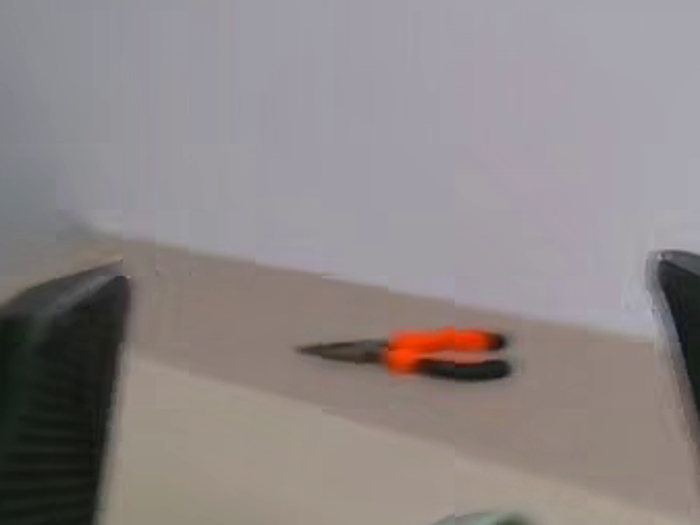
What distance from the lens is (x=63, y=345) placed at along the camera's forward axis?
0.07 m

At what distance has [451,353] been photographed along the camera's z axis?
2.041ft

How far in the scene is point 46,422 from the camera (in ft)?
0.23

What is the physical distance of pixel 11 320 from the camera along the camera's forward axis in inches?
2.89

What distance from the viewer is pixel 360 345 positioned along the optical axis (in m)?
0.64
